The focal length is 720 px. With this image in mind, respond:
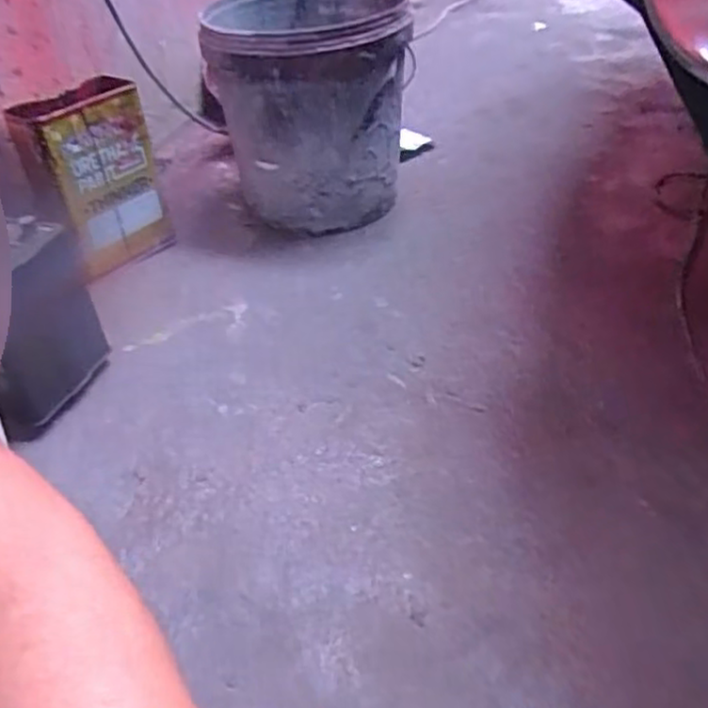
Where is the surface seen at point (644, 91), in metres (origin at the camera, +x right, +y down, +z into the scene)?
(0.605, -0.549, 1.502)

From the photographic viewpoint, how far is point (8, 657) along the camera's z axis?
0.864 ft

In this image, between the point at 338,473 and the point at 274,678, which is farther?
the point at 338,473

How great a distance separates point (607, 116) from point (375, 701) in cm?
122.1

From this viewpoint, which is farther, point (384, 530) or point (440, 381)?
point (440, 381)

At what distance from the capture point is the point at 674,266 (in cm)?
103.2

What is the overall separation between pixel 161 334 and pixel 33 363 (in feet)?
0.536

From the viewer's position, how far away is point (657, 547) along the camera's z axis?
67.3 cm

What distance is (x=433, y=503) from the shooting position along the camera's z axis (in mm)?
725

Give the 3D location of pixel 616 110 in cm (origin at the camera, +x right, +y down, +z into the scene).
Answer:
(52.6, -49.1, 144.6)

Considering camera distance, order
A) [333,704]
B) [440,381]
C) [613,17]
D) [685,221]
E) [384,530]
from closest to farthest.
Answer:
1. [333,704]
2. [384,530]
3. [440,381]
4. [685,221]
5. [613,17]

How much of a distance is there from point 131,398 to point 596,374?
1.826 feet

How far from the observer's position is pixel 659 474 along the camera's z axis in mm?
747

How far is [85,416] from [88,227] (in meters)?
0.299

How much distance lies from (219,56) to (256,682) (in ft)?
2.496

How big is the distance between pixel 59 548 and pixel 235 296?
2.448ft

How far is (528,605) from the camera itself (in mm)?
633

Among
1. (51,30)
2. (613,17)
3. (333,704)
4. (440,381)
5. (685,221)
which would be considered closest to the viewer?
(333,704)

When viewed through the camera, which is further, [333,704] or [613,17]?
[613,17]

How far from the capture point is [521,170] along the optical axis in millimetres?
1298

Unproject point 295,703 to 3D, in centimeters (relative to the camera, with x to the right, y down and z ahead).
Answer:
(-4.8, 27.5, 58.3)

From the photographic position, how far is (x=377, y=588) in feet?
2.153

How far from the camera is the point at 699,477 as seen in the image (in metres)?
0.745
